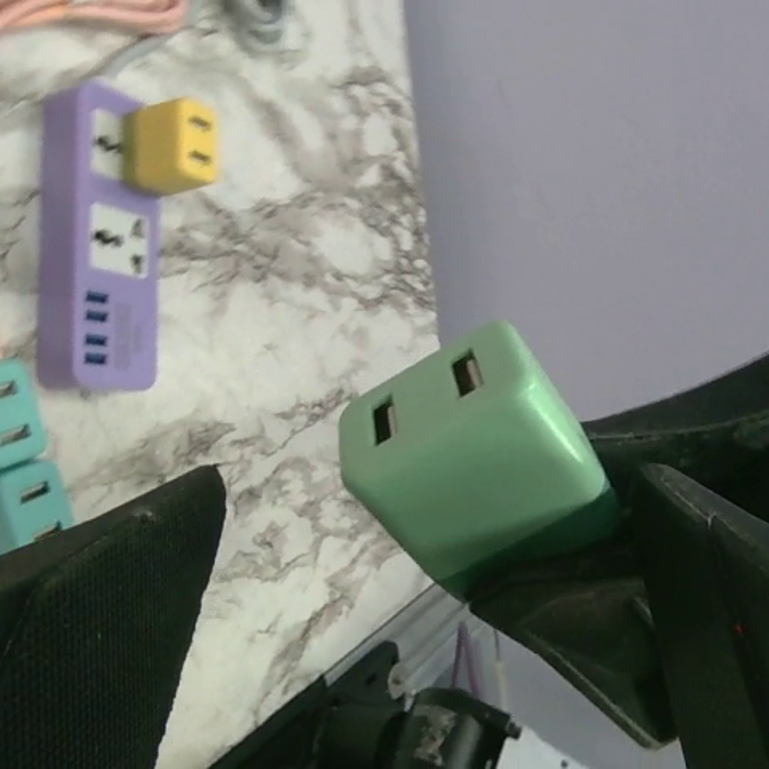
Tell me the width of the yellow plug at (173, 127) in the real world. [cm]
~4.7 centimeters

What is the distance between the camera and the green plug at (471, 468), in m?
~0.120 meters

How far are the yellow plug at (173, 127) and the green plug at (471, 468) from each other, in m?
~0.306 meters

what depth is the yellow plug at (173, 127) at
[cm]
~34.6 centimeters

